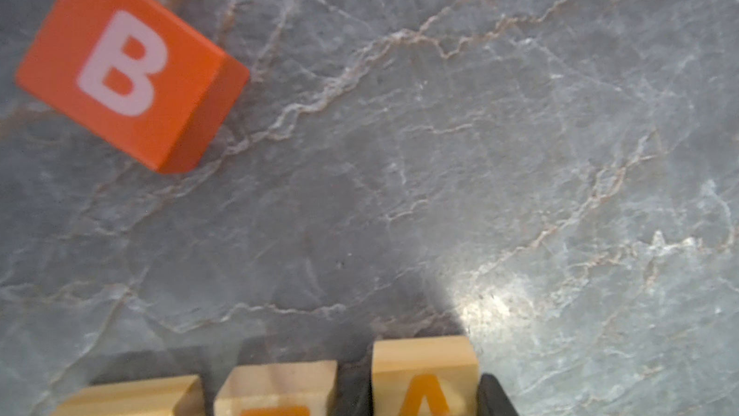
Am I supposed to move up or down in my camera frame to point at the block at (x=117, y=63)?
up

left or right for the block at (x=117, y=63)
left

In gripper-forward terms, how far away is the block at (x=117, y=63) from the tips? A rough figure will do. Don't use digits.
eight millimetres

